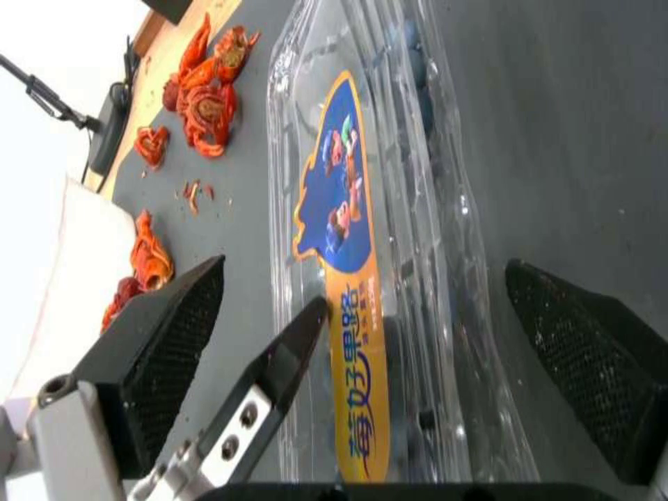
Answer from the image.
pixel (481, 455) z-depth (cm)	13.0
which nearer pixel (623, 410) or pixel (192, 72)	pixel (623, 410)
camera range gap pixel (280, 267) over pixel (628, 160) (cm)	11.7
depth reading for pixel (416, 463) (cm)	13.5
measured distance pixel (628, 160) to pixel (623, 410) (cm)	7.7
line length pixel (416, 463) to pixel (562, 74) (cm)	13.3
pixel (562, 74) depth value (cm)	13.8
